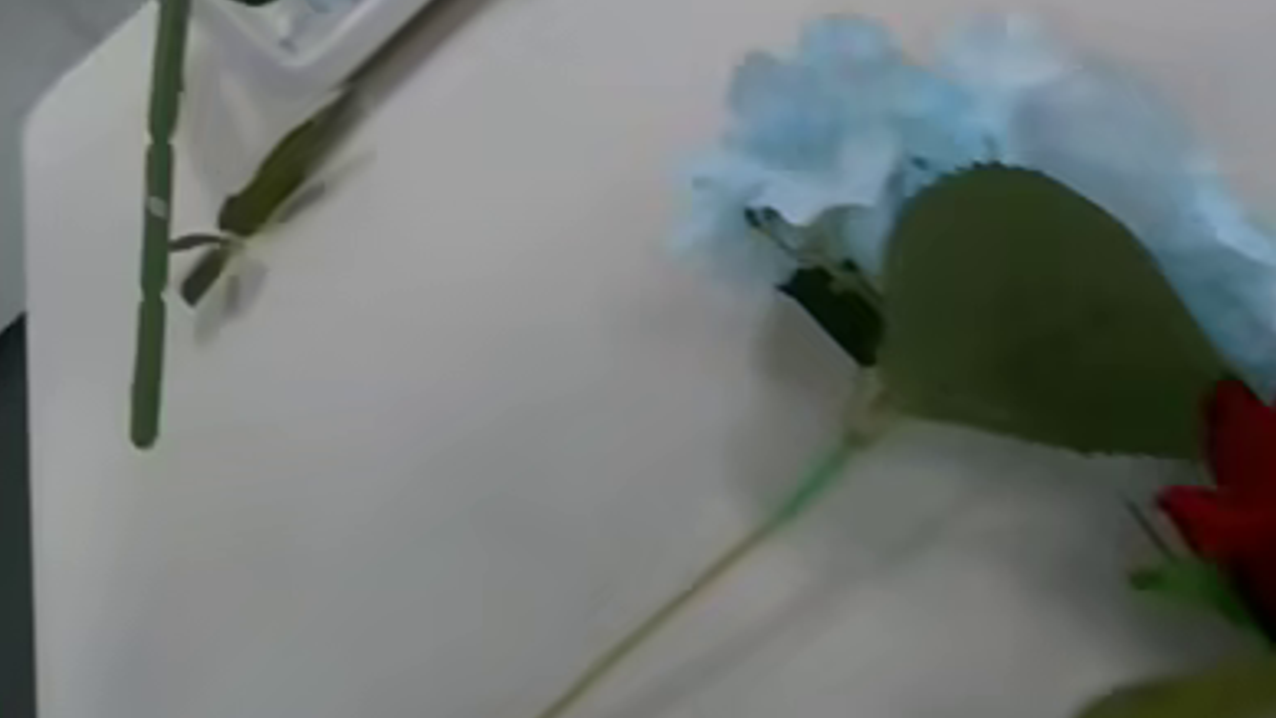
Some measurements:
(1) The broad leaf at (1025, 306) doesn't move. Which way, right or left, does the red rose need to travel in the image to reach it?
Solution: left
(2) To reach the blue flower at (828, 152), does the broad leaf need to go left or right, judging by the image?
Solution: left
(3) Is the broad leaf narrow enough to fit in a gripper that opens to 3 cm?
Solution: No
